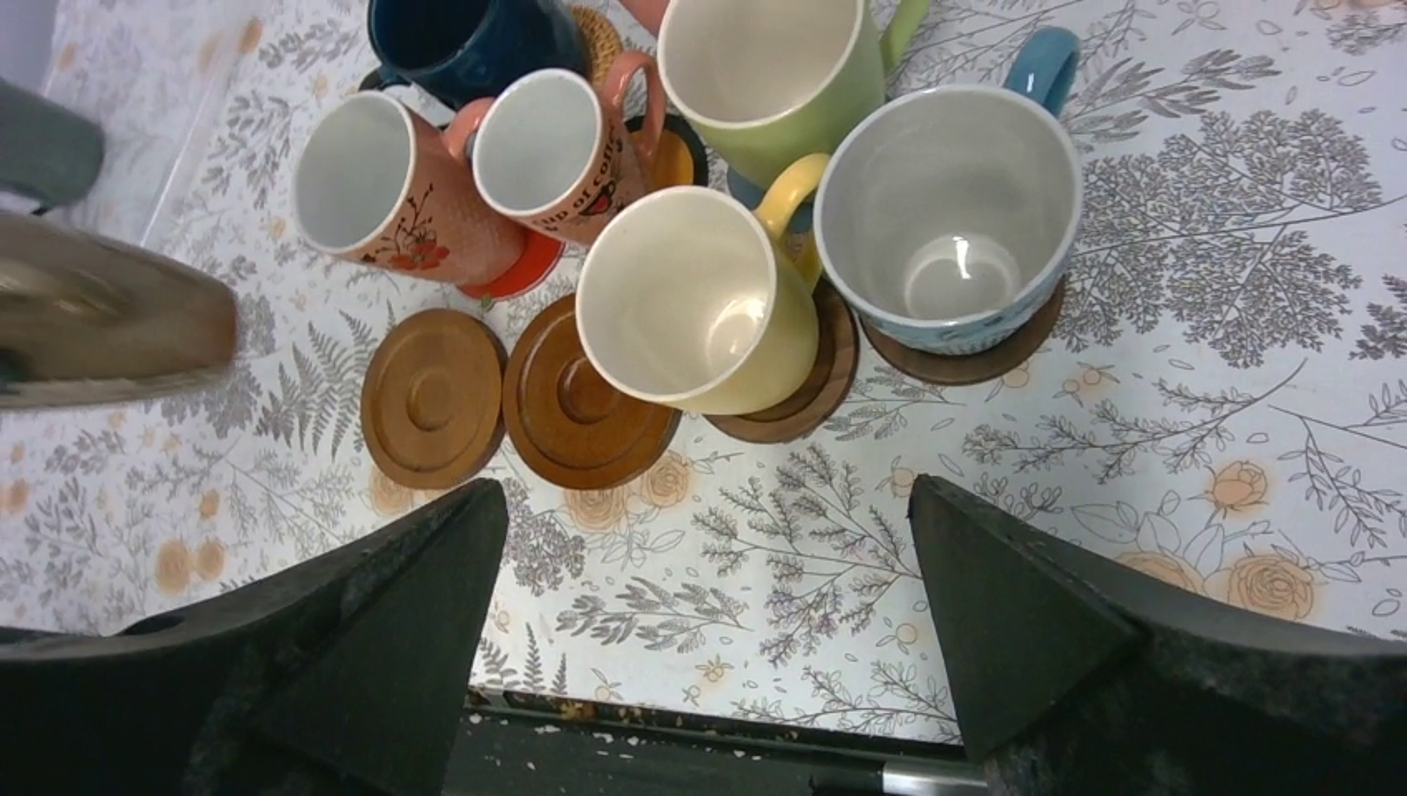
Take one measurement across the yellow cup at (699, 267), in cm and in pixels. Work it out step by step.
Physical size ≈ 8.1 cm
Edges: (691, 409), (704, 189)
Size in pixels = √((704 - 691)² + (409 - 189)²) = 220 px
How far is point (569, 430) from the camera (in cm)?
38.9
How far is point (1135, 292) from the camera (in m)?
0.301
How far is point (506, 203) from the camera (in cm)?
32.9
